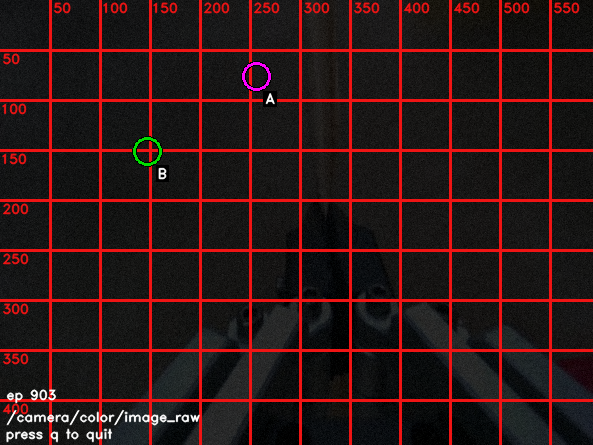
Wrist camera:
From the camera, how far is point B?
10 inches or so.
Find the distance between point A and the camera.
I'd estimate 11 inches.
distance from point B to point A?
~4 inches
